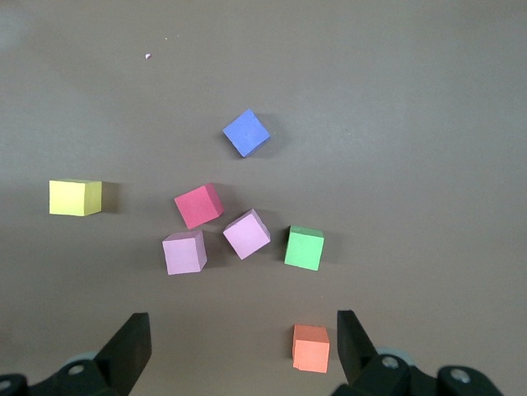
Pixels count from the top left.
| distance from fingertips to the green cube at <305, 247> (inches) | 16 |
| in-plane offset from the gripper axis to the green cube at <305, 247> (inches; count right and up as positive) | [3, -3] |
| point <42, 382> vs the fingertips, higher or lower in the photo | lower |
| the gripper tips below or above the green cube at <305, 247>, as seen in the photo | below |
